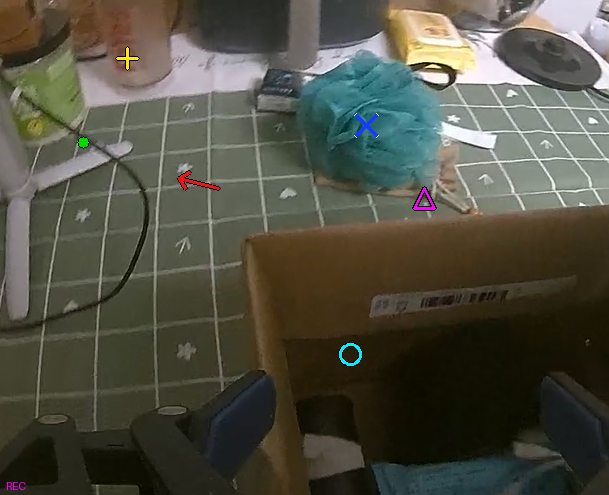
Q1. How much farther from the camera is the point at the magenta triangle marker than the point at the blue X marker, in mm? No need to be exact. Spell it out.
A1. sixty-nine millimetres

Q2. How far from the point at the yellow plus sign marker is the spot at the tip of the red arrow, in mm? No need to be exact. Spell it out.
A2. one hundred sixty-three millimetres

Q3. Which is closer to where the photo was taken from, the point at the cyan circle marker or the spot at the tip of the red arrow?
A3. the point at the cyan circle marker

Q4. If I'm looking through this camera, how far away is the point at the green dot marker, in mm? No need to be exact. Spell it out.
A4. five hundred thirty-seven millimetres

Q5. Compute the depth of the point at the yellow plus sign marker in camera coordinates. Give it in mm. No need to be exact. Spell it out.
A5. five hundred forty-three millimetres

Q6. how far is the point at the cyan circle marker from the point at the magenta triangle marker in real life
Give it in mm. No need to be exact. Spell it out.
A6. two hundred eighteen millimetres

